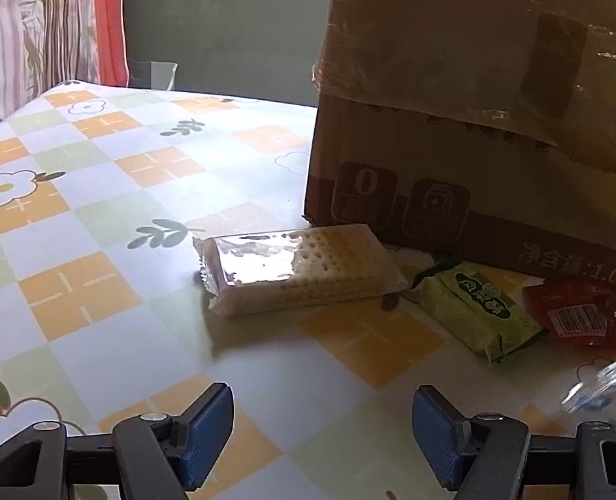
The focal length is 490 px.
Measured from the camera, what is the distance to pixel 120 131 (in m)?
0.415

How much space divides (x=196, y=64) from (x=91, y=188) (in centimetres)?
124.3

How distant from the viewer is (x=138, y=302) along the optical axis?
0.797 ft

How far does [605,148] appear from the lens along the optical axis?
23.9 cm

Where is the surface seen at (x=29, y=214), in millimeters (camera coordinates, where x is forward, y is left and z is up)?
(295, 190, 27)

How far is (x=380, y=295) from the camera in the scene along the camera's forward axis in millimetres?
268

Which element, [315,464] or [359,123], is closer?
[315,464]

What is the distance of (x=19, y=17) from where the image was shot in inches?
18.09

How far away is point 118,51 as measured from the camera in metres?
0.738

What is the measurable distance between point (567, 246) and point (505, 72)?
0.402 ft

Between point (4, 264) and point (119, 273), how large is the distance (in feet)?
0.251

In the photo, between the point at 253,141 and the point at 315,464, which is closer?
the point at 315,464

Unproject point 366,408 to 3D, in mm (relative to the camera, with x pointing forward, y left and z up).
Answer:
(207, -25, -70)

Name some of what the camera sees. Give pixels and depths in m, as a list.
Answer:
- table [4,262]: 0.253 m
- cracker pack [298,269]: 0.251 m

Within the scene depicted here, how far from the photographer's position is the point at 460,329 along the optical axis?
24.5cm

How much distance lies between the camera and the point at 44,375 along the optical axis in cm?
19.6

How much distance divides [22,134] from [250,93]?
117.9 cm
